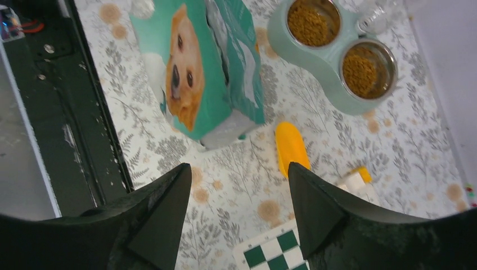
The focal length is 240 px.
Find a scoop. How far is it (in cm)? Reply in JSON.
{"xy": [291, 147], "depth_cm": 47.2}
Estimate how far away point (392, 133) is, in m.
0.553
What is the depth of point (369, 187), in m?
0.536
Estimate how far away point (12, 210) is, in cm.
42.8
